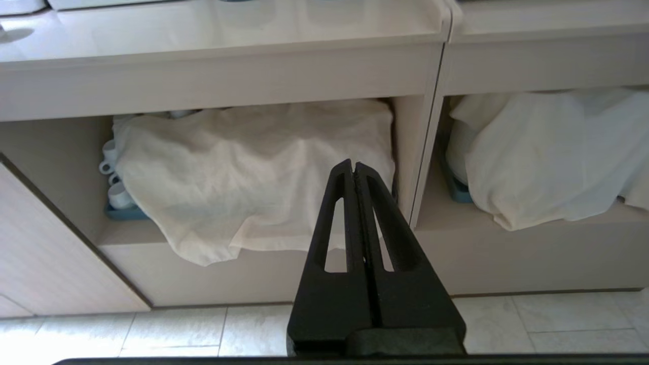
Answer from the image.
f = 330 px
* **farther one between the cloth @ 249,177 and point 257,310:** point 257,310
